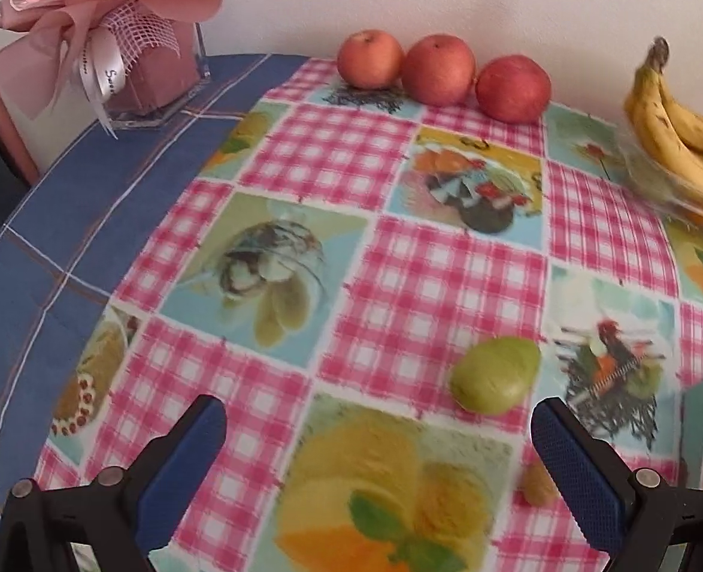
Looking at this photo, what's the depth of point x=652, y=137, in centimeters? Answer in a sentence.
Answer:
In camera coordinates, point x=652, y=137 has a depth of 20.8 cm.
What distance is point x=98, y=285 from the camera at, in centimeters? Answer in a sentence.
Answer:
Looking through the camera, point x=98, y=285 is about 24.3 cm away.
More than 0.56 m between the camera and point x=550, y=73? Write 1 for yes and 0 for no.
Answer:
0
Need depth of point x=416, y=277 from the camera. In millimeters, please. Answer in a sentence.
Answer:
The z-distance from the camera to point x=416, y=277 is 231 mm.
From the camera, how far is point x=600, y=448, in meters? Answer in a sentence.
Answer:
Point x=600, y=448 is at a depth of 0.071 m.
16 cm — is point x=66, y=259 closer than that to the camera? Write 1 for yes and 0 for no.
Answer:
0
